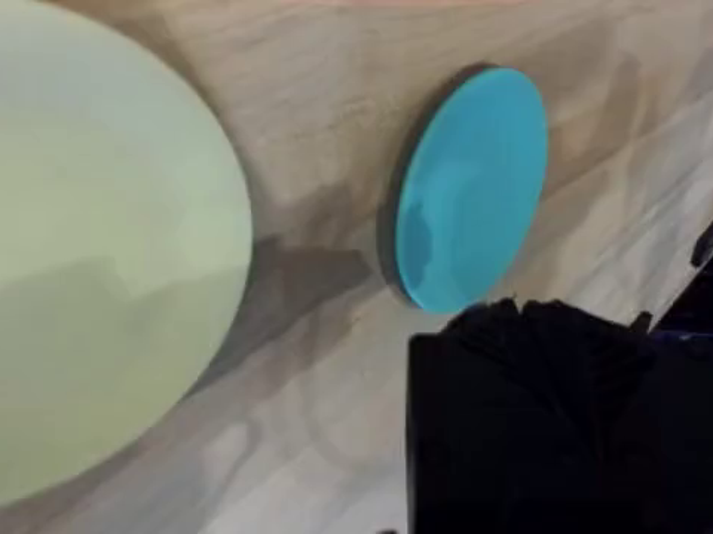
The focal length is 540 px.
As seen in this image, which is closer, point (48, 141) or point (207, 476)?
point (48, 141)

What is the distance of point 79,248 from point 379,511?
0.770ft

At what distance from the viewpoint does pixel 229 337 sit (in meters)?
0.183

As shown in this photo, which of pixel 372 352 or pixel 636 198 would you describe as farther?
pixel 636 198

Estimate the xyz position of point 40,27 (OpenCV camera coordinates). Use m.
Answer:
(-0.062, -0.047, 0.111)

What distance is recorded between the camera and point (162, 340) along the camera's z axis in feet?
0.518

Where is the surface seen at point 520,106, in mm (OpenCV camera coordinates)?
(76, -74, 245)

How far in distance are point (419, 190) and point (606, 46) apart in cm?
17.4

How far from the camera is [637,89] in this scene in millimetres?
359

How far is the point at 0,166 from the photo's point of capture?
11.9cm

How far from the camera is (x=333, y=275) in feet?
0.681

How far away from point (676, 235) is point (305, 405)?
540mm

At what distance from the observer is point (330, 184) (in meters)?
0.191

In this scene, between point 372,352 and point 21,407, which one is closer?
point 21,407

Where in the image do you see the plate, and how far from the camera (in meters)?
[58, 254], 0.133 meters

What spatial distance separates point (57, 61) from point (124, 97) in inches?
0.57

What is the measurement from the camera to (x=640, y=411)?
135 mm

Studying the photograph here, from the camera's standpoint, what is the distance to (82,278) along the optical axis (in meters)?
0.138
